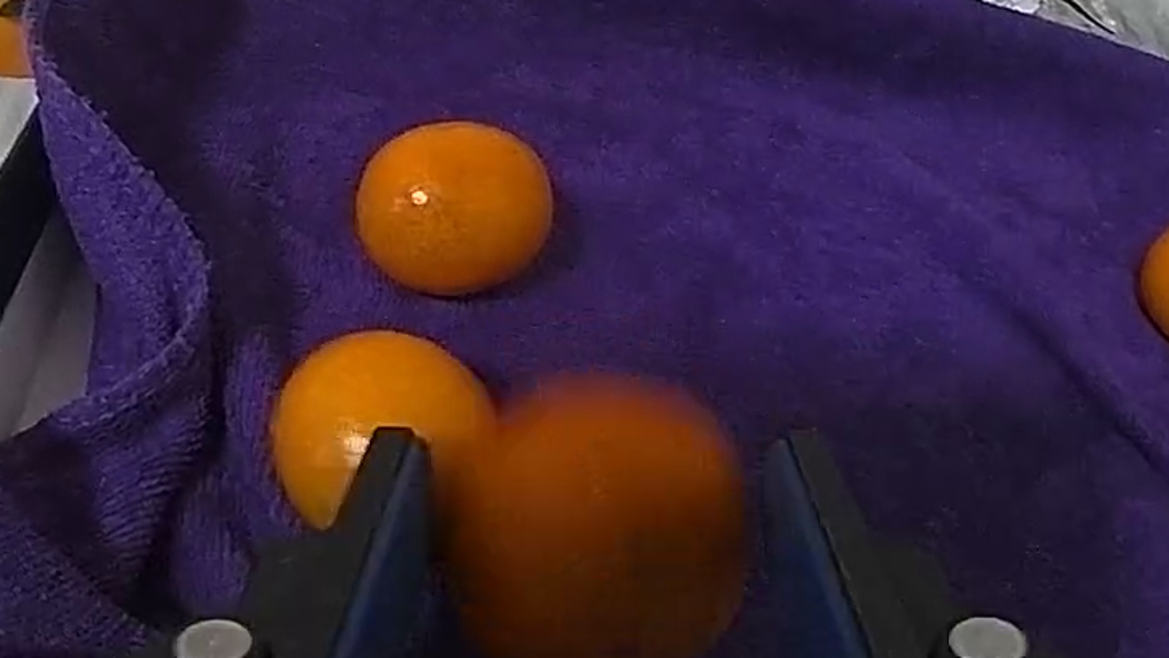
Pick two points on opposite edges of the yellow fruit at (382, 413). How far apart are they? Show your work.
Actual size ~ 3.2 cm
Opposite edges: (272, 453), (478, 380)
Size in pixels = sqrt((478 - 272)**2 + (453 - 380)**2) = 219 px
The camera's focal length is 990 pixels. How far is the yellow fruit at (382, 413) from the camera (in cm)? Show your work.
Distance from the camera = focal length * actual size / size in pixels = 990 * 3.2 / 219 = 14.5 cm
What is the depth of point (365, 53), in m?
0.225
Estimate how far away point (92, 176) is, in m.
0.144
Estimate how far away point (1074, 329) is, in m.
0.216
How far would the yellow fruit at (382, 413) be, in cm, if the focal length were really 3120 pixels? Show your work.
Distance from the camera = focal length * actual size / size in pixels = 3120 * 3.2 / 219 = 45.6 cm
